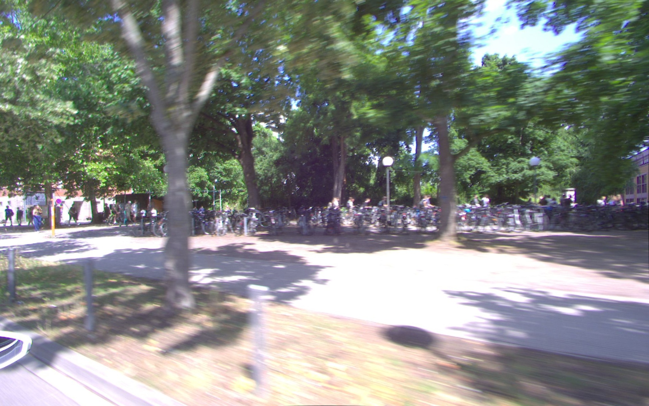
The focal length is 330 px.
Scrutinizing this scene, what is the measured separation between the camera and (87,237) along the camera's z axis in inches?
605

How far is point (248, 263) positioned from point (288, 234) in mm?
6961

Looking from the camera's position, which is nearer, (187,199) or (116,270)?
(187,199)

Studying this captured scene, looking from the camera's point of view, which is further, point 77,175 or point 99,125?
point 77,175

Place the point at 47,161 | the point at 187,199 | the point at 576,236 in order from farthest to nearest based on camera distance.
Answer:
the point at 47,161 > the point at 576,236 > the point at 187,199

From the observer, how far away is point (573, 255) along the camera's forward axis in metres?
8.02

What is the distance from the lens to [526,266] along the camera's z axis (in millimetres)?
6925

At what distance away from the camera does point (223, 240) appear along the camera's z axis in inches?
494

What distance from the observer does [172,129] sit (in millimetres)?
4090

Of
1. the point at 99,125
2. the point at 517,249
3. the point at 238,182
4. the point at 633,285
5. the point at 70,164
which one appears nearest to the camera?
the point at 633,285

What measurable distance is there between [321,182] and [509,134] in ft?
66.1

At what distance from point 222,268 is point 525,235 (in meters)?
11.2

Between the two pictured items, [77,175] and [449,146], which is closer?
[449,146]

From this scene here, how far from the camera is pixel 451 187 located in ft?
31.1

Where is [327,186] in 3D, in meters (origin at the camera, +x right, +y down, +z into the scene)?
(0.28, -2.14, 32.41)

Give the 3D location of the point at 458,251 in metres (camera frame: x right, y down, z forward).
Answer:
(3.47, 1.06, 8.64)

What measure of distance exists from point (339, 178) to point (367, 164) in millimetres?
16887

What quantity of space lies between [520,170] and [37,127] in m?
31.9

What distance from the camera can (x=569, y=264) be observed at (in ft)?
22.9

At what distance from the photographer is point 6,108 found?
779 cm

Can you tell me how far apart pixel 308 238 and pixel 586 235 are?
35.1ft

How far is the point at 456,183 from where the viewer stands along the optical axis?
31.1ft

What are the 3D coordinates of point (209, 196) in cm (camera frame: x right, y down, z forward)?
(-1228, -130, 3530)
